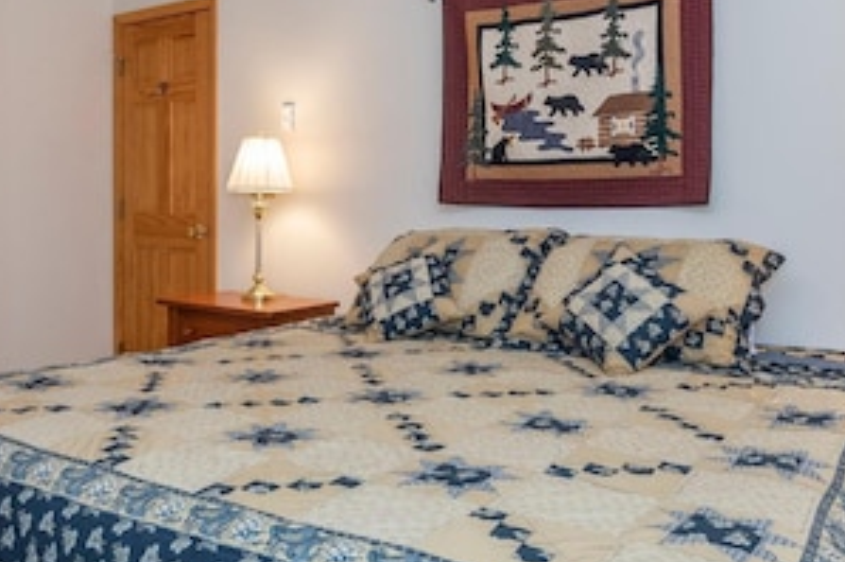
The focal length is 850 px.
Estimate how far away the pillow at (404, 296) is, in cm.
282.8
